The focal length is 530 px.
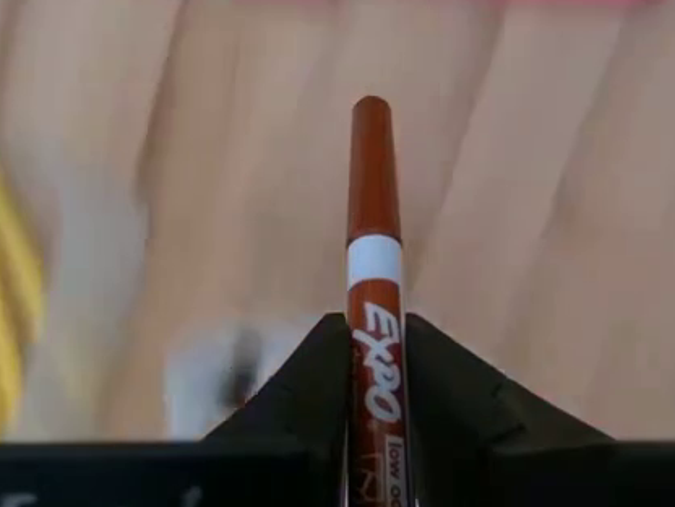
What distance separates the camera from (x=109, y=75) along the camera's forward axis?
0.787 ft

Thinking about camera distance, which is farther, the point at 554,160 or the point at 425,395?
the point at 554,160

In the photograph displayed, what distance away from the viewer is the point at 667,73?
0.232 metres

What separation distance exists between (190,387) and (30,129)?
14.4cm

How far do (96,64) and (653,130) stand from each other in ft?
0.836

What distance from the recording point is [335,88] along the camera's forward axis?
0.779ft

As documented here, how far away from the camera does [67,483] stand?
1.38 inches

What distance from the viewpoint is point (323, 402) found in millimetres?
68

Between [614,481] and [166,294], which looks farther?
[166,294]

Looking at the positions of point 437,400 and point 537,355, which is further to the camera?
point 537,355

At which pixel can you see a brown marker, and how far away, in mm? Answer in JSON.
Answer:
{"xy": [370, 293], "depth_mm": 96}

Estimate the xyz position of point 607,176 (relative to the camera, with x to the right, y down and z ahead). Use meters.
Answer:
(0.121, -0.035, 0.237)

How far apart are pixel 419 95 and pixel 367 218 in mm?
149

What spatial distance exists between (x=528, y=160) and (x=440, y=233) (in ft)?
0.167

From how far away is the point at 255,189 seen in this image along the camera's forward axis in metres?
0.243

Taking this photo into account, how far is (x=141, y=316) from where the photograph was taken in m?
0.250

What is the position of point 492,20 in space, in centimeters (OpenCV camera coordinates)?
(6.9, -10.3, 23.2)

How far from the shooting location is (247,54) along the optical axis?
9.33 inches
